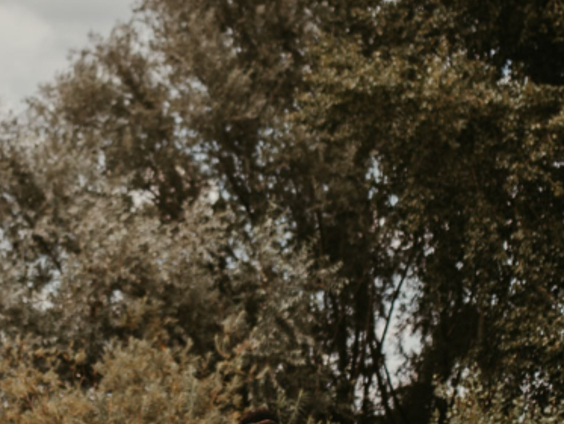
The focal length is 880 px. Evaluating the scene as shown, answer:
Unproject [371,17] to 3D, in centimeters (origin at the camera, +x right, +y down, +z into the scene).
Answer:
(160, -363, 1777)

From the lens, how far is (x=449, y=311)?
19468mm

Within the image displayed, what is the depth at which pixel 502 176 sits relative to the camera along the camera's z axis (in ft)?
52.3

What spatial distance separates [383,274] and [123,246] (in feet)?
22.4

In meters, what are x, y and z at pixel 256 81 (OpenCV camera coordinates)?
(-0.65, -2.89, 20.39)

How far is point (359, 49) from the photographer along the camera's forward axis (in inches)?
666

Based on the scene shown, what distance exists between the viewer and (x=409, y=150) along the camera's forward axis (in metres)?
16.2

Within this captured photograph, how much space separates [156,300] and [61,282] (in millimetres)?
1999

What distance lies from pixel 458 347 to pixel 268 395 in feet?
15.4

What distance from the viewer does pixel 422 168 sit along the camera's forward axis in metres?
16.3

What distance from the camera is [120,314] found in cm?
1643

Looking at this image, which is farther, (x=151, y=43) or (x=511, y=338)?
(x=151, y=43)

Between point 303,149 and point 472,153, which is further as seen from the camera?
point 303,149

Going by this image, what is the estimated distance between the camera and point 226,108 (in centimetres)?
1938

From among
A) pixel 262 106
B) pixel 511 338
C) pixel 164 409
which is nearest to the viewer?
pixel 164 409

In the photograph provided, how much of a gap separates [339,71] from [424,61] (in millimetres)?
1454

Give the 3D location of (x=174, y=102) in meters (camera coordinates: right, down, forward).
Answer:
(-2.38, -2.36, 19.44)

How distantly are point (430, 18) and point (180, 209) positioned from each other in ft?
21.6

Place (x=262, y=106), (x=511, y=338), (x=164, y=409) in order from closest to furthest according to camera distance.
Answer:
1. (x=164, y=409)
2. (x=511, y=338)
3. (x=262, y=106)

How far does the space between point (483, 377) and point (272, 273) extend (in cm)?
445

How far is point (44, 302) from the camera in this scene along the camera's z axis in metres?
16.8

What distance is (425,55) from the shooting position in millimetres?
16476
